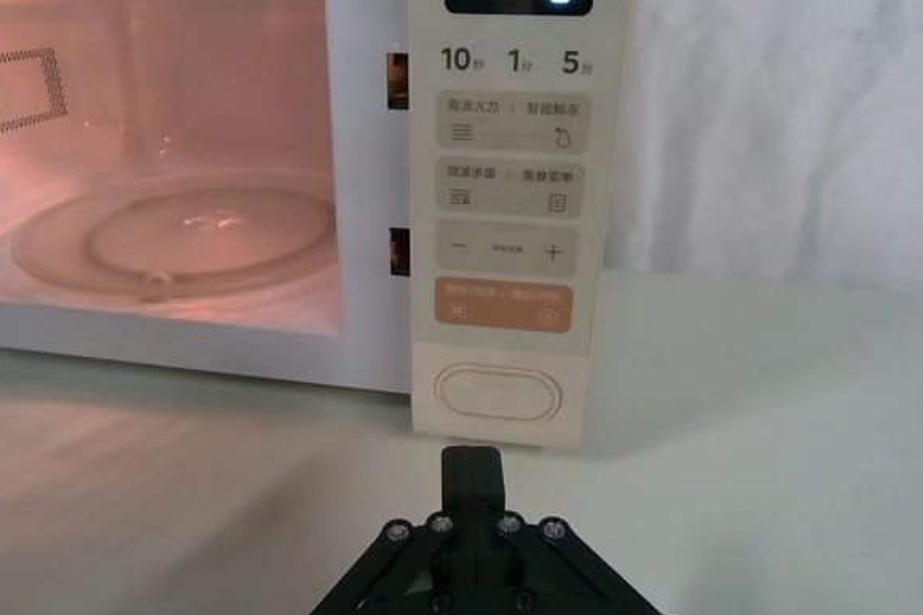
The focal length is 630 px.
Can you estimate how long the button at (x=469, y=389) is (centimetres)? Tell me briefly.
The physical length of the button at (x=469, y=389) comes to roughly 5.8 cm.
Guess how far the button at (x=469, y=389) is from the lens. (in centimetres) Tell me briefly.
Measured from the camera, the button at (x=469, y=389) is 29.1 cm away.
